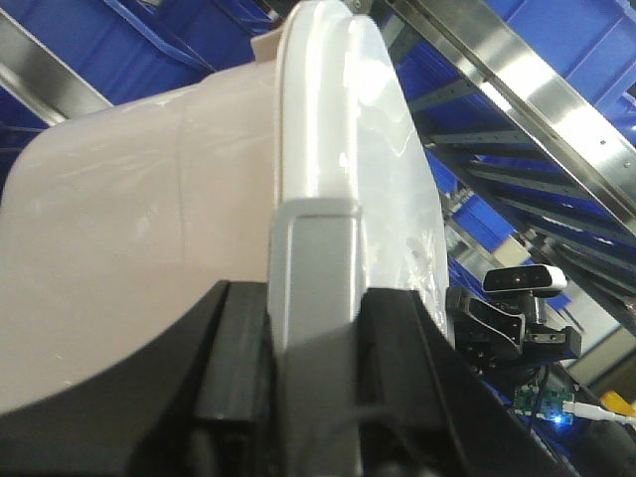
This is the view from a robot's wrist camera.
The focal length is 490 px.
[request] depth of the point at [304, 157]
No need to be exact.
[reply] roughly 4 in
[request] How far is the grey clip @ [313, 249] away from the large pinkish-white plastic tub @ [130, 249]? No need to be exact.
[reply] roughly 4 in
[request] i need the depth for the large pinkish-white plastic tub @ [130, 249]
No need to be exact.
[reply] roughly 6 in
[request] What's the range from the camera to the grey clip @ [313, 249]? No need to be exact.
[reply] roughly 4 in
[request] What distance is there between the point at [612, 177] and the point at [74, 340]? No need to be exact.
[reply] roughly 36 in
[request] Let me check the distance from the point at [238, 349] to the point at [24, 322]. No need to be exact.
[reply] roughly 5 in
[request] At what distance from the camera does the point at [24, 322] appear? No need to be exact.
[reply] roughly 7 in
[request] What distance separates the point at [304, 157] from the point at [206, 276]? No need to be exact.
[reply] roughly 2 in
